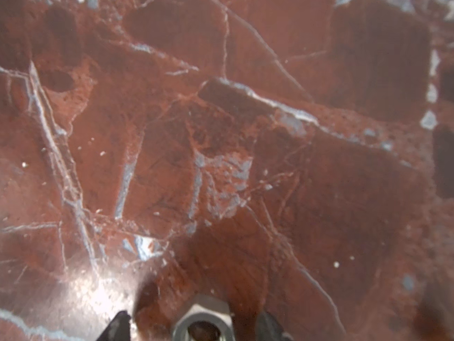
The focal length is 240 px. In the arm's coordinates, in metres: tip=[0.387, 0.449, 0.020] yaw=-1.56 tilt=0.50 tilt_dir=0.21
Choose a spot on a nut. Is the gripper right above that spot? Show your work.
Nut: pixel (202, 339)
Where the gripper would land: (194, 321)
Offset right in the image ~ 0.003 m
Offset up in the image ~ -0.009 m
Image right, in the arm's axes = (cos(yaw), sin(yaw)) = (cos(-1.56), sin(-1.56)) = (0.011, -1.000)
Image up, in the arm's axes = (-sin(yaw), cos(yaw)) = (1.000, 0.011)
Move = offset right * image right + offset up * image up = 0.003 * (0.011, -1.000) + (-0.009) * (1.000, 0.011) = (-0.009, -0.003) m
Goal = tip + move = (0.387, 0.449) + (-0.009, -0.003) = (0.378, 0.446) m
Distance to move = sqrt((-0.009)**2 + (-0.003)**2) = 0.009 m
Lined up (within 0.02 m)? 0.009 < 0.02, so yes
